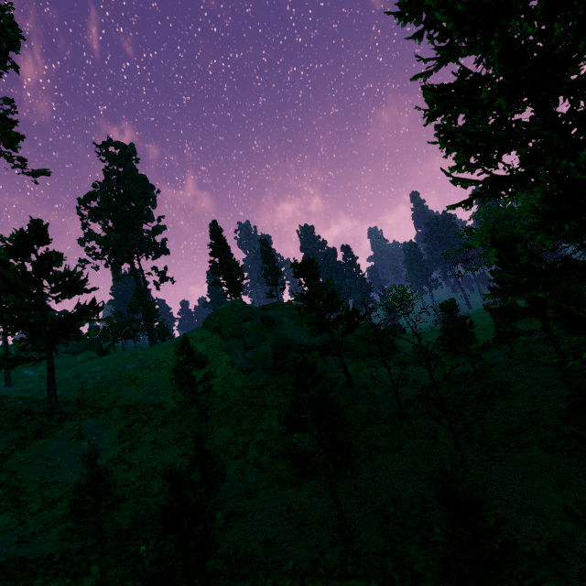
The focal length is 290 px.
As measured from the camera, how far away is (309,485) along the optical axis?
1353cm

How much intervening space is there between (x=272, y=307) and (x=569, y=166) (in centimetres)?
4551

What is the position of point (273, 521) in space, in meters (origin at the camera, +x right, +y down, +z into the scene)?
(-0.76, 8.86, 11.36)

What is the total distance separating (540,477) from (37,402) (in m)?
35.6

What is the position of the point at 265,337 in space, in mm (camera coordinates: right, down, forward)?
(-3394, 5579, 36812)

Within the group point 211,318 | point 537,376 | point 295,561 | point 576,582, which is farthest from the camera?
point 211,318

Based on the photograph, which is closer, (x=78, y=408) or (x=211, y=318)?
(x=78, y=408)

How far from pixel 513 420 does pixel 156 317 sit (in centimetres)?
3978

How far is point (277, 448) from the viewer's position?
660 inches

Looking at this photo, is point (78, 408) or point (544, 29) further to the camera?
point (78, 408)

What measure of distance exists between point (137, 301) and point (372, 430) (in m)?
35.7

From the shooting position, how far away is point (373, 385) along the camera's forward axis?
82.2 ft

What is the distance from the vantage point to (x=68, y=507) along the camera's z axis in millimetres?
13898

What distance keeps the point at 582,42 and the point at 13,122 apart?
1358 inches

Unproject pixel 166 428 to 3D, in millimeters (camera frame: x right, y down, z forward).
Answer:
(-8724, 9354, 20156)

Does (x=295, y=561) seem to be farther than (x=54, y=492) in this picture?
No

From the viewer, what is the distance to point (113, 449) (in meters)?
18.4

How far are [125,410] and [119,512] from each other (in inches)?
453

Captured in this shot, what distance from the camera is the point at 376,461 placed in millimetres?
14508

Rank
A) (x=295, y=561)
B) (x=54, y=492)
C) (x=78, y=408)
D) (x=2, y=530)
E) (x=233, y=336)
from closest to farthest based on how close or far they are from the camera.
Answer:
1. (x=295, y=561)
2. (x=2, y=530)
3. (x=54, y=492)
4. (x=78, y=408)
5. (x=233, y=336)

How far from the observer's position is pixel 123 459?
17281 millimetres

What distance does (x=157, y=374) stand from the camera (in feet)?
108

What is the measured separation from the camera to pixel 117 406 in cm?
2575
